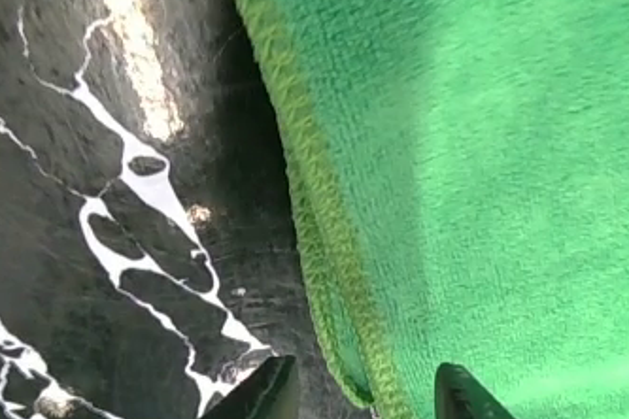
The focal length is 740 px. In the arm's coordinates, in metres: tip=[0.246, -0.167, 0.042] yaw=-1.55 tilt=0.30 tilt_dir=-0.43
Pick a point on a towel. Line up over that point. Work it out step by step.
Towel: pixel (626, 91)
Where the gripper would land: (357, 341)
Gap right in the image ≈ 0.054 m
Gap up in the image ≈ 0.052 m
Image right, in the arm's axes = (cos(yaw), sin(yaw)) = (cos(-1.55), sin(-1.55)) = (0.021, -1.000)
Image up, in the arm's axes = (-sin(yaw), cos(yaw)) = (1.000, 0.021)
Move = gap right * image right + gap up * image up = 0.054 * (0.021, -1.000) + 0.052 * (1.000, 0.021) = (0.053, -0.053) m
New position = tip + move = (0.246, -0.167) + (0.053, -0.053) = (0.299, -0.220) m
Length of the move = sqrt(0.053^2 + (-0.053)^2) = 0.075 m
Lined up already (within 0.02 m)? 0.075 >= 0.02, so no
